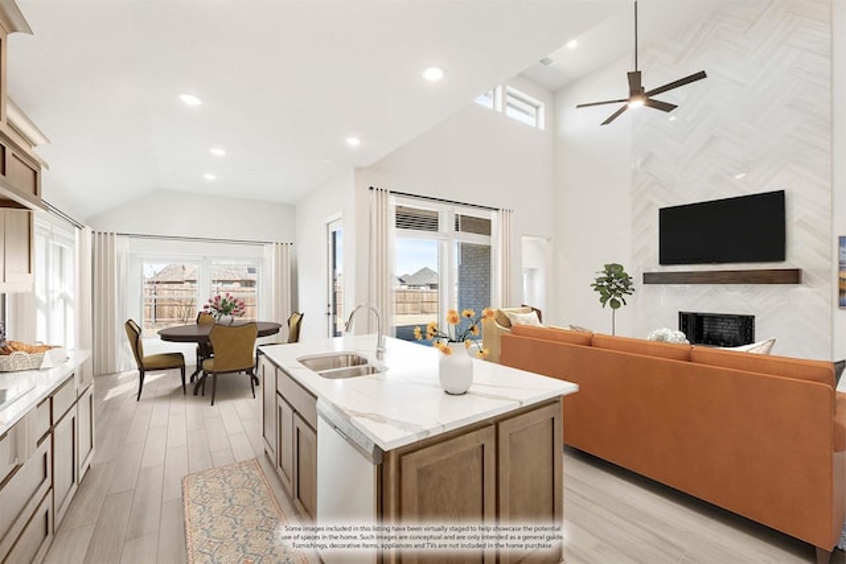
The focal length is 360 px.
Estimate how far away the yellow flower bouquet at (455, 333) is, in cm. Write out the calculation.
Edges: (414, 338), (496, 311)
True size ≈ 38.3 cm
Apparent size = √((496 - 414)² + (338 - 311)²) = 86 px
Depth = focal length × true size / apparent size = 360 × 38.3 / 86 = 160.3 cm
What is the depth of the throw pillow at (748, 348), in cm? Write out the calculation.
Edges: (722, 348), (775, 338)
True size ≈ 32.9 cm
Apparent size = √((775 - 722)² + (348 - 338)²) = 54 px
Depth = focal length × true size / apparent size = 360 × 32.9 / 54 = 219.3 cm
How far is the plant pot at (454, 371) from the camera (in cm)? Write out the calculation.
Edges: (456, 342), (456, 395)
True size ≈ 22.4 cm
Apparent size = 395 - 342 = 53 px
Depth = focal length × true size / apparent size = 360 × 22.4 / 53 = 152.2 cm
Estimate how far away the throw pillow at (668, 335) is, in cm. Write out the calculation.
Edges: (646, 337), (690, 342)
True size ≈ 34.6 cm
Apparent size = √((690 - 646)² + (342 - 337)²) = 44 px
Depth = focal length × true size / apparent size = 360 × 34.6 / 44 = 283.1 cm
